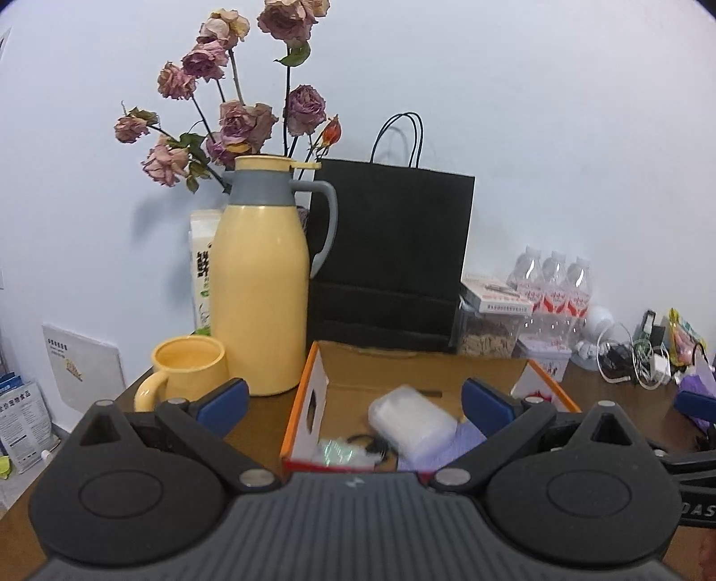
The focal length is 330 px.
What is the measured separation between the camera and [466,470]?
0.062 meters

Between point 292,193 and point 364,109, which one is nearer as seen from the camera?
point 292,193

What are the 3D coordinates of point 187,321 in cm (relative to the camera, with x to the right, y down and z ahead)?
(-39.4, 5.3, 71.3)

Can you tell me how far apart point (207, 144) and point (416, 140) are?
372 millimetres

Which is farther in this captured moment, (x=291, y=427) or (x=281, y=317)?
(x=281, y=317)

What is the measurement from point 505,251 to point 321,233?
36.2cm

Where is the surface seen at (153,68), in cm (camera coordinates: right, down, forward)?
(-48.2, -54.8, 54.2)

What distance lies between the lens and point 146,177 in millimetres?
623

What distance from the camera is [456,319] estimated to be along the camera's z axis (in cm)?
55.7

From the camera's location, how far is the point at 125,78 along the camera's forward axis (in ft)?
1.796

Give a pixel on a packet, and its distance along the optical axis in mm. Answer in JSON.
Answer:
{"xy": [409, 418], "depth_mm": 339}

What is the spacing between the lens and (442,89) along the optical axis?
53.0 centimetres

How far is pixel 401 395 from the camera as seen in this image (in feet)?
1.228

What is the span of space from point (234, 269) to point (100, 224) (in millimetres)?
604

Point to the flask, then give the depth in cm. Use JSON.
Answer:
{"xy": [259, 286], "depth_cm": 39.5}

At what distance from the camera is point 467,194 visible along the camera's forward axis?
0.472m

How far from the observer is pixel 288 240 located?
1.332ft

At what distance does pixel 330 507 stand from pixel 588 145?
77.8 cm
